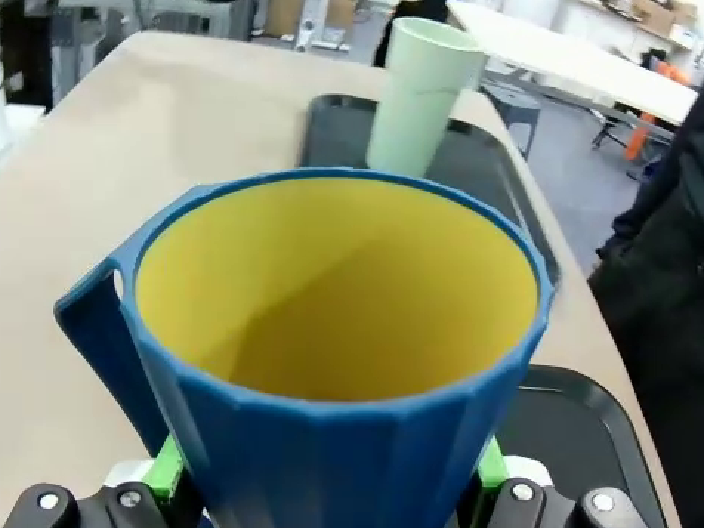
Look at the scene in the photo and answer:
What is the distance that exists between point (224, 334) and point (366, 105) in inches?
23.91

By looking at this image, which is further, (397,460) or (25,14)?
(25,14)

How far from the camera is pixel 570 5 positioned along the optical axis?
3.46 metres

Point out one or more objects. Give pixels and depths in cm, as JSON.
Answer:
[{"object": "mug", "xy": [332, 386], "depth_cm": 14.2}]

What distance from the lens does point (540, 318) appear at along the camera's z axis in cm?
8.1

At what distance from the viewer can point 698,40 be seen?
342.5 centimetres

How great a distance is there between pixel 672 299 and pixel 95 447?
20.52 inches

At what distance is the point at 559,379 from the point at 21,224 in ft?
1.51

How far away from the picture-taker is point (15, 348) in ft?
1.02

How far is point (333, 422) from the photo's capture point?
0.07m

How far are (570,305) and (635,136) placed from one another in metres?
2.99

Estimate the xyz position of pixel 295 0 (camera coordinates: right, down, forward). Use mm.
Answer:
(-316, -1507, 2802)

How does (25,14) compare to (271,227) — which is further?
(25,14)

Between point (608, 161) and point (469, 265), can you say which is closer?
point (469, 265)

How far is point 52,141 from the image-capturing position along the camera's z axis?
497 mm

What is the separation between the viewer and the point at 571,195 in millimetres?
2587

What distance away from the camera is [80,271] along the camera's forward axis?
1.232ft

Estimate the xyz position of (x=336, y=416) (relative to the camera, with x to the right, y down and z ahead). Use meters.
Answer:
(-0.002, 0.019, 0.065)
